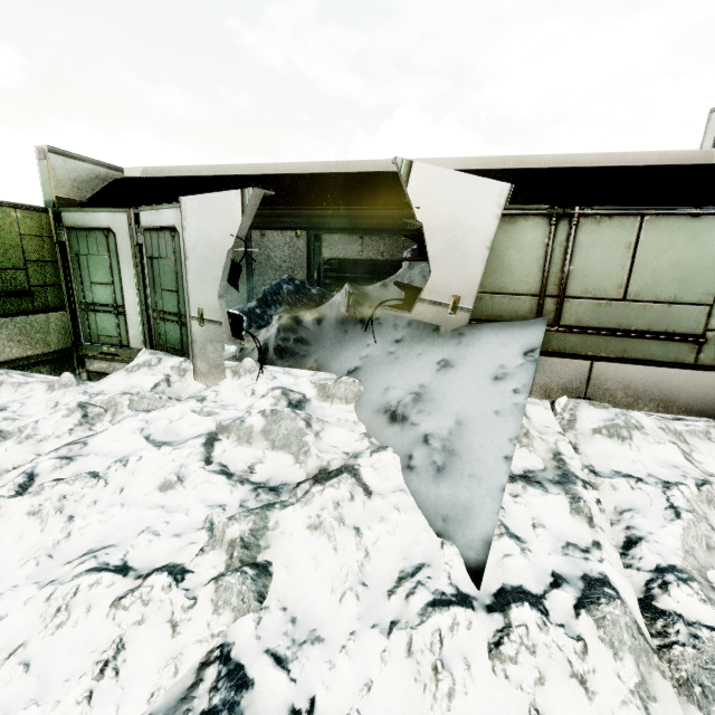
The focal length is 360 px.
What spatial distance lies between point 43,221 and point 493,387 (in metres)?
7.99

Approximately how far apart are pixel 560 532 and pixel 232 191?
15.4ft

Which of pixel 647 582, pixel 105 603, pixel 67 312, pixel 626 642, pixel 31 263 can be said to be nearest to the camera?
pixel 626 642

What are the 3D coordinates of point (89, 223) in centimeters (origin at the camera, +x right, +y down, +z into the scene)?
(-470, -235, 628)

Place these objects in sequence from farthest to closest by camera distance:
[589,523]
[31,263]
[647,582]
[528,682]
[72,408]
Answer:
1. [31,263]
2. [72,408]
3. [589,523]
4. [647,582]
5. [528,682]

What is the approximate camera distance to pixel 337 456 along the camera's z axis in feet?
12.3

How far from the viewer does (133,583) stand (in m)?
2.38

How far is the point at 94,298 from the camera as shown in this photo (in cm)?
669

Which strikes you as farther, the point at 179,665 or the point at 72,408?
the point at 72,408

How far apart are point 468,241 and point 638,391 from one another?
2.90 m

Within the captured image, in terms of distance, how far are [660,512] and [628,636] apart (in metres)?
1.35

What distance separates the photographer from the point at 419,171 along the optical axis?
436 cm

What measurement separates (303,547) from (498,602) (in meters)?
1.39

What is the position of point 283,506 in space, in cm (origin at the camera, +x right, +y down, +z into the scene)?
(-62, 124, 298)

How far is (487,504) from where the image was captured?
2.88 m

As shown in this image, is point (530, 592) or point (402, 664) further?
point (530, 592)

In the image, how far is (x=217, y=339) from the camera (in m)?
4.88

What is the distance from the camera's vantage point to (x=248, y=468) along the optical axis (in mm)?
3635

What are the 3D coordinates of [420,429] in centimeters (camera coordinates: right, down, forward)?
(66, 75, 374)

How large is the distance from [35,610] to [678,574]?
13.9 ft

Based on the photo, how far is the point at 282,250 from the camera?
9.43 metres

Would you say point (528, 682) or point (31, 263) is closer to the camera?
point (528, 682)

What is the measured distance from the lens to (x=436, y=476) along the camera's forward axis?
3.25 m
